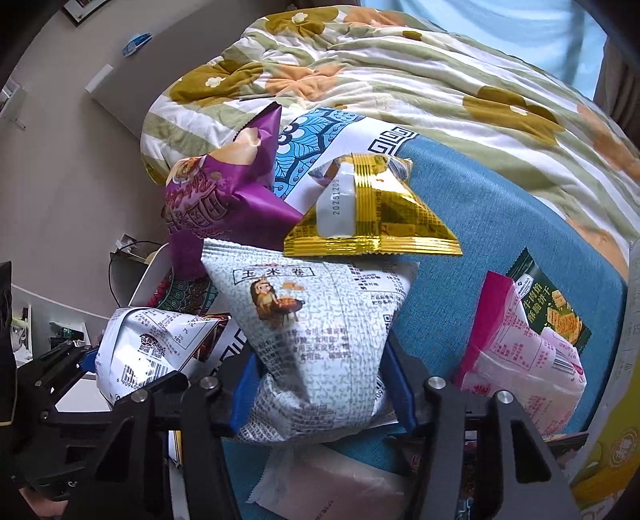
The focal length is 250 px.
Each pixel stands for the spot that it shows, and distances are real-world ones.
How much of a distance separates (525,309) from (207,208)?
203 mm

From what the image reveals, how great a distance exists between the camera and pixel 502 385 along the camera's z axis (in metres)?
0.081

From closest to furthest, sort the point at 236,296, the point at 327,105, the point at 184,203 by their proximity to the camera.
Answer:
the point at 236,296 → the point at 184,203 → the point at 327,105

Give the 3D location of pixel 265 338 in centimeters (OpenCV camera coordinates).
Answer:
(-2.0, 2.4, 8.6)

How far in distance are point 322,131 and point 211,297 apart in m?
0.183

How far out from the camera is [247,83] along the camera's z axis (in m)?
0.544

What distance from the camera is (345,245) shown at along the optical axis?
0.097 meters

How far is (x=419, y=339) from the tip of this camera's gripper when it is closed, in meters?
0.061

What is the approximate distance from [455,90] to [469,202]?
1.621 feet

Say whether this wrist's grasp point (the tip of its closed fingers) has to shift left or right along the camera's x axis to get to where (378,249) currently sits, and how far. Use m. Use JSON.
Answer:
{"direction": "right", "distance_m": 0.021}

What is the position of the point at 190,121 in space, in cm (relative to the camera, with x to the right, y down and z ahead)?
(-37.1, -42.7, 52.3)

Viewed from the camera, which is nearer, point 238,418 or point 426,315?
point 238,418

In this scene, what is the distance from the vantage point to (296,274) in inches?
3.64

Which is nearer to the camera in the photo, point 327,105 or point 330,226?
point 330,226

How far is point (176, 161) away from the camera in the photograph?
557 mm

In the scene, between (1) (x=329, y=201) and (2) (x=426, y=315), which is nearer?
(1) (x=329, y=201)

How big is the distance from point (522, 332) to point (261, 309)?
0.110 meters

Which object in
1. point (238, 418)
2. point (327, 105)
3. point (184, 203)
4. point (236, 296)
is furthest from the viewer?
point (327, 105)

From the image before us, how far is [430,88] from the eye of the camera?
0.412 meters

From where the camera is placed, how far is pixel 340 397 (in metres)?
0.078

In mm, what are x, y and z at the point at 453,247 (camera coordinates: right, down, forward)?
(54, -10, 91)

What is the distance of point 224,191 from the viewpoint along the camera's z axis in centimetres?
12.2

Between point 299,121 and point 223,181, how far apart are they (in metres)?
0.147

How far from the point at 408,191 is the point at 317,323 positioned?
0.068 m

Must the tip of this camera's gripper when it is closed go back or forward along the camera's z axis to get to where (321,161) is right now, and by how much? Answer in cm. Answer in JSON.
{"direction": "forward", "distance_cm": 6.8}

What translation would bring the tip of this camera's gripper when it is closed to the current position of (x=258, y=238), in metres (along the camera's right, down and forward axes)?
(-0.039, -0.057, 0.015)

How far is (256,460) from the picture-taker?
0.123 m
